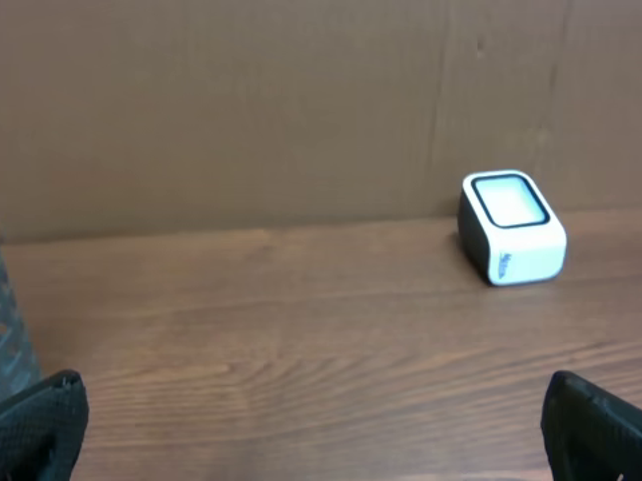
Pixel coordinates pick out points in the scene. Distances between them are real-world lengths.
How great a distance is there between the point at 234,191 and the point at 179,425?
1.141 ft

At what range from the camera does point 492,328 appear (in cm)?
45.0

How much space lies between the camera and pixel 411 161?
60.5 centimetres

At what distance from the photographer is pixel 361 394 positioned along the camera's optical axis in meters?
0.386

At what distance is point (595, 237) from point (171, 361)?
55.3 centimetres

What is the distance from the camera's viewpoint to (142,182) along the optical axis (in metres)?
0.617

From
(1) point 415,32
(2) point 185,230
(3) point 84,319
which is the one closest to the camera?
(3) point 84,319

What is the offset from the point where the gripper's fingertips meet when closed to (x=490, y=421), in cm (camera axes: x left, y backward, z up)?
(-14.2, -26.4, -11.5)

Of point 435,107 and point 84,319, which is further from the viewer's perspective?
point 435,107

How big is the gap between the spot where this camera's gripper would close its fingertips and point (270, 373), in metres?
0.331

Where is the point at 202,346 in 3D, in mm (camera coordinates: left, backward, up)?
(122, -441, -109)

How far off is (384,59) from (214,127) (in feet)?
0.770

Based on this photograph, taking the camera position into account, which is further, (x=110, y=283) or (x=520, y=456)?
(x=110, y=283)

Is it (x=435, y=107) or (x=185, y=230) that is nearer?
(x=435, y=107)

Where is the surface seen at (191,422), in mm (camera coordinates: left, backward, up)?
(110, -366, -156)

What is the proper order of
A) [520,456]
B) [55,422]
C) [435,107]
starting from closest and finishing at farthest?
1. [55,422]
2. [520,456]
3. [435,107]

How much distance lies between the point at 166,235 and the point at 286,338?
28.6cm

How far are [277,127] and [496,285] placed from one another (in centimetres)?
33.7

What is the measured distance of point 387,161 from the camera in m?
0.604

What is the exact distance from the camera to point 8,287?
1.002 feet

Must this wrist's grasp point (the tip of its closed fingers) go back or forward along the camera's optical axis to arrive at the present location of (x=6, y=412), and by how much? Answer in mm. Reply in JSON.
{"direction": "back", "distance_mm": 25}

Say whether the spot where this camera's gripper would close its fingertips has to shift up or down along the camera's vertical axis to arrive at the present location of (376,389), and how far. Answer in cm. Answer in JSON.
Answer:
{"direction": "down", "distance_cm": 9.9}

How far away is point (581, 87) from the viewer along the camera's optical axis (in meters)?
0.556

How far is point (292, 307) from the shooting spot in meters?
0.487

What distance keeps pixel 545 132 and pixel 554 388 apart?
58.9 cm

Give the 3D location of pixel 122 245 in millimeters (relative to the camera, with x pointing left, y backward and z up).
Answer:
(284, -612, -7)

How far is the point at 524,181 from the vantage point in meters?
0.536
